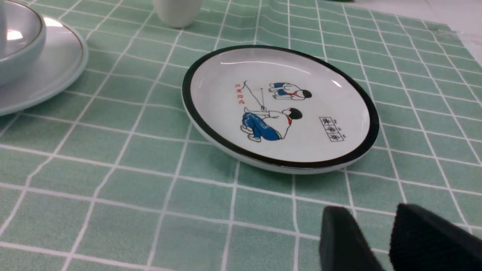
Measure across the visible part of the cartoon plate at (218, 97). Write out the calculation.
Actual size ≈ 18.8 cm
Opposite edges: (182, 85), (377, 134)
Size in pixels = √((377 - 182)² + (134 - 85)²) = 201 px
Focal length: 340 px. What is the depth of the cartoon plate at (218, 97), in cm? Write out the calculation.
Depth = focal length · actual size / size in pixels = 340 · 18.8 / 201 = 31.8 cm
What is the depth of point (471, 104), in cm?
42.2
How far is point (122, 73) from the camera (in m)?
0.355
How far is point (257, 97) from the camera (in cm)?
35.5
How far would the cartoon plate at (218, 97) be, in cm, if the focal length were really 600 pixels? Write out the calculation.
Depth = focal length · actual size / size in pixels = 600 · 18.8 / 201 = 56.1 cm
